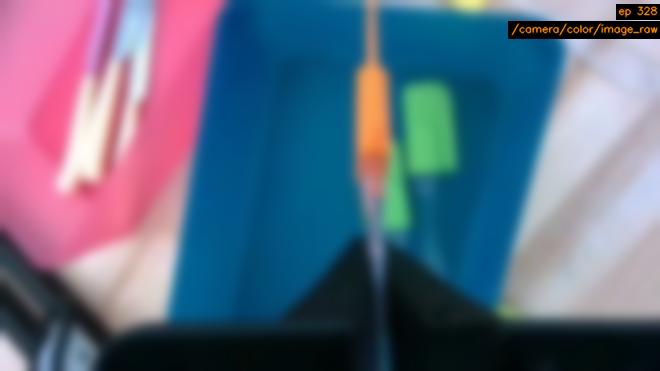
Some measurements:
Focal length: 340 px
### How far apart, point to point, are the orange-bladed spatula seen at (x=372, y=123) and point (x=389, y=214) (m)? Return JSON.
{"answer_m": 0.142}

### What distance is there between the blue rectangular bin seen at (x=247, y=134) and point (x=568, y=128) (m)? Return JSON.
{"answer_m": 0.213}

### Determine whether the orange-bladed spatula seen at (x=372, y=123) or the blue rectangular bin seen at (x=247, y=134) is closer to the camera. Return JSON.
{"answer": "orange-bladed spatula"}

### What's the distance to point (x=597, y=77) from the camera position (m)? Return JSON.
{"answer_m": 0.201}

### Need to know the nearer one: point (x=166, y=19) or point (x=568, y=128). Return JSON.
{"answer": "point (x=568, y=128)"}

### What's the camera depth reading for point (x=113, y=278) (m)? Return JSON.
{"answer_m": 0.306}

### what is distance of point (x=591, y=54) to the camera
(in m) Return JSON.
{"answer_m": 0.202}

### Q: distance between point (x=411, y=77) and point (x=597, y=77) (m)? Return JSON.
{"answer_m": 0.112}

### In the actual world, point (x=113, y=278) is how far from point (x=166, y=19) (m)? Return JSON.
{"answer_m": 0.237}

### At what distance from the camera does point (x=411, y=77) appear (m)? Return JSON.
{"answer_m": 0.229}

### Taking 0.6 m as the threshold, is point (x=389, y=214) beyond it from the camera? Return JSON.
{"answer": false}

